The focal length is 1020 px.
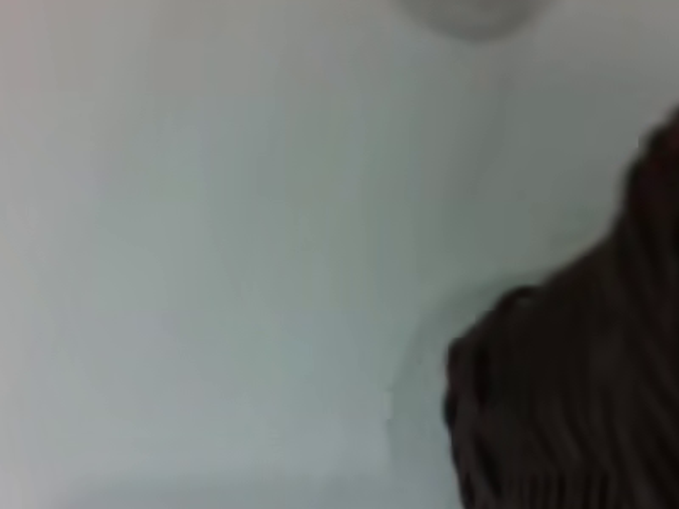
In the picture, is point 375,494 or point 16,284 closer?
point 16,284

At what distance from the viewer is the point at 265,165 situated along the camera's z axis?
278mm

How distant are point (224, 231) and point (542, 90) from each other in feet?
0.364

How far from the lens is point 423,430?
0.981ft

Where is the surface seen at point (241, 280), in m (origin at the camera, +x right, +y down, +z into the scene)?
(-0.026, 0.007, 0.276)

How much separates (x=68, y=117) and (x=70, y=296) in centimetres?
4.3

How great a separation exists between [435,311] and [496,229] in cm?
3.2

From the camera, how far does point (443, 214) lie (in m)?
0.301

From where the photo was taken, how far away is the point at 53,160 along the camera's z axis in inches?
10.09

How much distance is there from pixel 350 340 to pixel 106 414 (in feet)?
0.224

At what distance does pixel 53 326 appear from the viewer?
10.13 inches

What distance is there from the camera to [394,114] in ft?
0.966

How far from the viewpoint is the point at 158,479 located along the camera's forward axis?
0.268 metres

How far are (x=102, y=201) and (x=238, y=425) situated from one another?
68 millimetres

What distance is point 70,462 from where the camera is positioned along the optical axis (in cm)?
26.0

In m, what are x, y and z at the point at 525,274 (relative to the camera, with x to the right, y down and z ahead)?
(0.057, 0.006, 0.313)

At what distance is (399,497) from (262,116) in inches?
4.55

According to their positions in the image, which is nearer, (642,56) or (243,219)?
(243,219)

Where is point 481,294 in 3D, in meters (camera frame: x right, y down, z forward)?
(0.043, 0.012, 0.307)

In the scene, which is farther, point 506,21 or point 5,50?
point 506,21

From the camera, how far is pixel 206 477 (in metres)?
0.273
